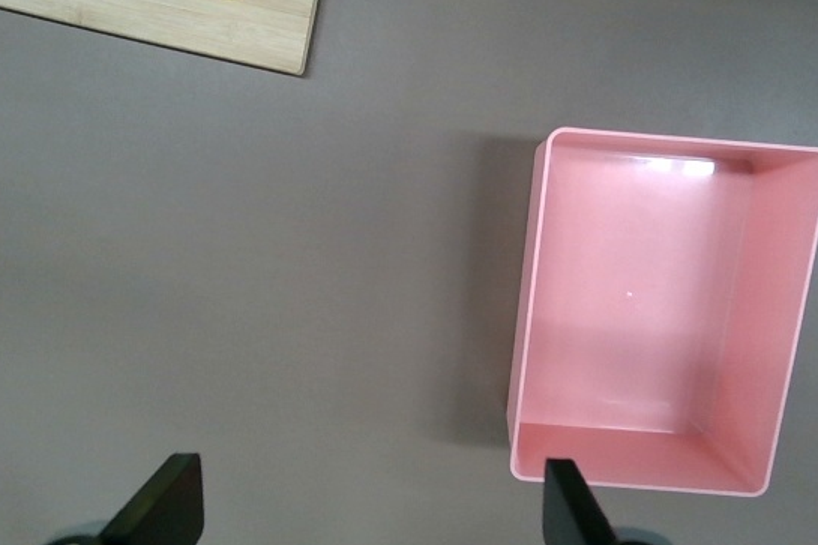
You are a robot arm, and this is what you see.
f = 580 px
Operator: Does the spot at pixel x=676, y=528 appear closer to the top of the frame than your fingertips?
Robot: no
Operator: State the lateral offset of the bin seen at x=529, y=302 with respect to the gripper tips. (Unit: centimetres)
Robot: right: 11.3
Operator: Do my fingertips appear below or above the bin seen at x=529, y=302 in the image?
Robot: below
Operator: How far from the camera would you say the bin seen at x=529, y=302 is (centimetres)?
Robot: 51.0
